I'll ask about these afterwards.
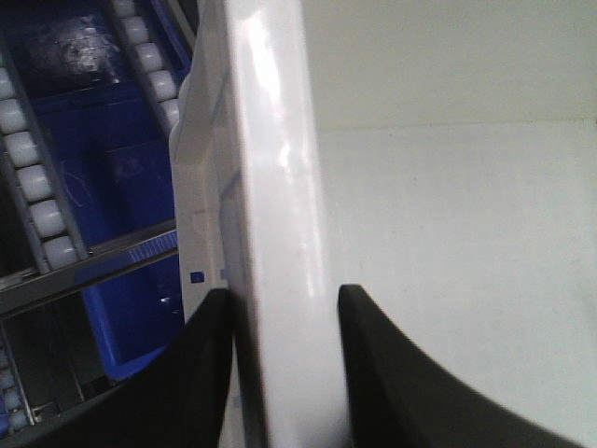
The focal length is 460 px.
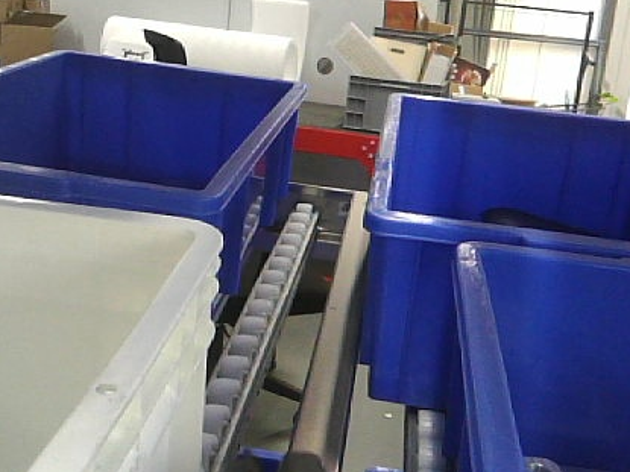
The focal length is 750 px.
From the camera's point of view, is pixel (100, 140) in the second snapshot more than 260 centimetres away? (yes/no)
no
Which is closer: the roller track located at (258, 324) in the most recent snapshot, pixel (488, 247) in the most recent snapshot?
pixel (488, 247) in the most recent snapshot
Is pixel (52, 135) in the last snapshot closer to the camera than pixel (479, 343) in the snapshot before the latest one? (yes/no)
no
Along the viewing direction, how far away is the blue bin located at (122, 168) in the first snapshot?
approx. 91.3 centimetres
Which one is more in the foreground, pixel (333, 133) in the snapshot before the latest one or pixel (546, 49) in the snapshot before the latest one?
pixel (546, 49) in the snapshot before the latest one
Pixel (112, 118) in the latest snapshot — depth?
approx. 108.0 centimetres
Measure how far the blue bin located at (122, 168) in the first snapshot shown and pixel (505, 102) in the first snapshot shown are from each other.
approx. 75.7 centimetres
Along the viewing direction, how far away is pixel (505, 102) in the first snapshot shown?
approx. 32.1 centimetres
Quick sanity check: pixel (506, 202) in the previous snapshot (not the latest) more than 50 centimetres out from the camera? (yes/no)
no
